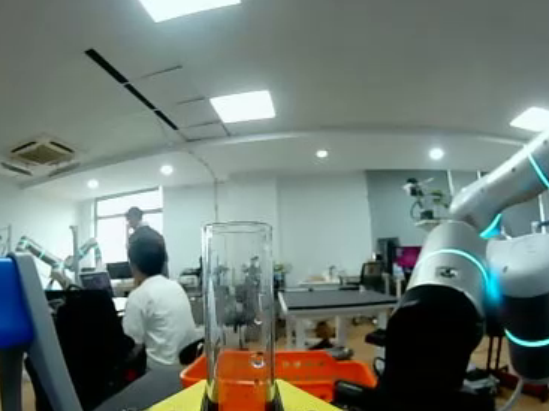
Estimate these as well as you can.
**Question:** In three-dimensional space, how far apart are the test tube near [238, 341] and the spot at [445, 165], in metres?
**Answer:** I'd say 5.81 m.

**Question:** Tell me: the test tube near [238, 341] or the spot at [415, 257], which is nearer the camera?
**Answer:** The test tube near [238, 341], it seems.

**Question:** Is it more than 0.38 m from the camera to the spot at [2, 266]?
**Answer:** No

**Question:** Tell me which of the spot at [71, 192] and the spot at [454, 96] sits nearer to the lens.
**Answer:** The spot at [454, 96] is in front.

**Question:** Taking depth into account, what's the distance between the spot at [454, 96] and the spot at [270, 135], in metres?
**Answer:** 2.25 m or so.

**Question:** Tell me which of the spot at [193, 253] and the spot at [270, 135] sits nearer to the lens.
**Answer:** The spot at [270, 135] is nearer the lens.

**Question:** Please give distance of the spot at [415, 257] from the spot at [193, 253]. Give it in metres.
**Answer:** approx 3.69 m

